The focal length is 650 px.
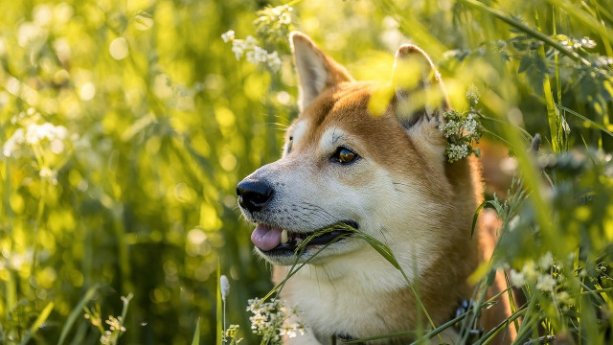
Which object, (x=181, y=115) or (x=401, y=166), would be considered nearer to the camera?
(x=401, y=166)

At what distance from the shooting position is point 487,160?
382cm

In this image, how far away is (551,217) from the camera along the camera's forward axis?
1625 mm

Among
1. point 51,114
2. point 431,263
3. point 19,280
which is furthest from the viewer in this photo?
point 51,114

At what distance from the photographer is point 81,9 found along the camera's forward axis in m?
3.72

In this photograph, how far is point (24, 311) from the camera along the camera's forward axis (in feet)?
8.66

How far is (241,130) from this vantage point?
3.61m

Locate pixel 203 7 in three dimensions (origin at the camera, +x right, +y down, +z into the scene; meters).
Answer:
(-0.62, -0.99, 3.91)

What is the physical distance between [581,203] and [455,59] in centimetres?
65

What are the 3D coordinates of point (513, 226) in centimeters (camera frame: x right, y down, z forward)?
(46, 12, 146)

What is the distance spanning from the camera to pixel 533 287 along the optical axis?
1.62 meters

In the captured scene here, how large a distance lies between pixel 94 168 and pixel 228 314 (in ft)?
3.39

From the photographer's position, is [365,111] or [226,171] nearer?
[365,111]

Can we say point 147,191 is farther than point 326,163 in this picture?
Yes

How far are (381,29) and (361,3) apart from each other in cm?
22

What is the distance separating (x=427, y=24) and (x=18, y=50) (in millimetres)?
2293

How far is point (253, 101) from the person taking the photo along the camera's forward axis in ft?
12.4

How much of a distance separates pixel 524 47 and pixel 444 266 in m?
0.88

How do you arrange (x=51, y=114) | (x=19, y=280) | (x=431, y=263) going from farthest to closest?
(x=51, y=114) > (x=19, y=280) > (x=431, y=263)

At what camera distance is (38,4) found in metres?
4.62

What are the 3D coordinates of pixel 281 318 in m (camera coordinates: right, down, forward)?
(-0.08, 0.47, 2.09)

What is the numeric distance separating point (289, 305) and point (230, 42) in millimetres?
1827

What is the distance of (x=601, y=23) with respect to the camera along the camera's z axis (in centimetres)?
217
